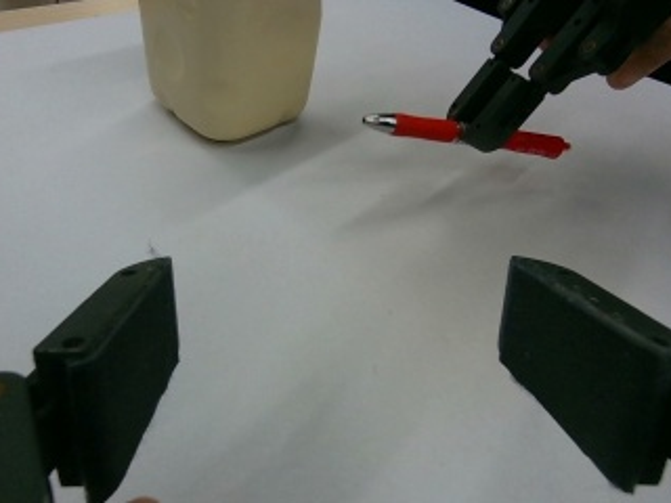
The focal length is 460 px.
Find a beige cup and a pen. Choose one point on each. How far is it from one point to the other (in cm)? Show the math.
Beige cup: pixel (231, 47), depth ≈ 23.0 cm
Pen: pixel (397, 124), depth ≈ 23.2 cm
Gap across the image ≈ 9.3 cm
Depth gap = 23.2 - 23.0 = 0.2 cm
Distance = √(gap across the image² + depth gap²) = √(9.3² + 0.2²) = 9.3 cm
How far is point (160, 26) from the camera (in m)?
0.244
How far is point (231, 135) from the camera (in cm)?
26.8
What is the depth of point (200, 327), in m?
0.187
